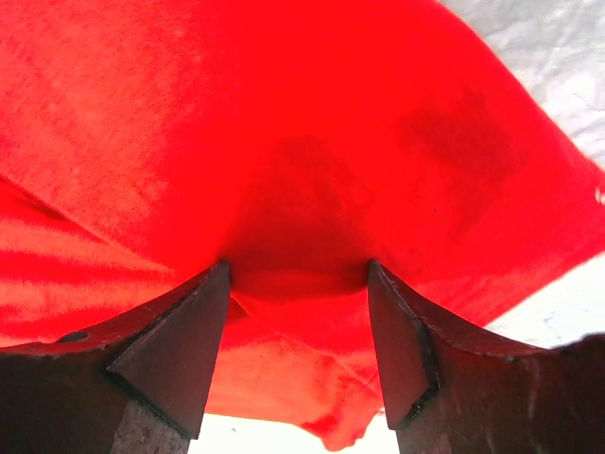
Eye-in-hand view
Out of the surface at <98, 270> and the surface at <280, 428>, the one further from the camera is the surface at <280, 428>.
Measured from the camera, the surface at <429, 333> is 3.1 in away.
The scene depth at the surface at <213, 405> is 7.6 in.
The camera is separated from the surface at <322, 388> by 7.7 in.
In the real scene, the surface at <213, 405> and the surface at <144, 415> are separated by 5.2 in, point to point.
The surface at <454, 354> lies at roughly 2.5 in from the camera.
